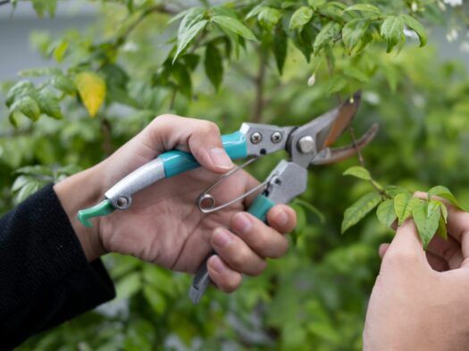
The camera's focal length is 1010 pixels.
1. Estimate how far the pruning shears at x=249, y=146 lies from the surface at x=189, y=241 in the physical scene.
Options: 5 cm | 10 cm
10 cm
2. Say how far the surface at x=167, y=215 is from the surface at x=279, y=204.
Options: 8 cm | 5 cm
8 cm
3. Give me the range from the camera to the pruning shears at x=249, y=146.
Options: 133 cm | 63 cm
63 cm
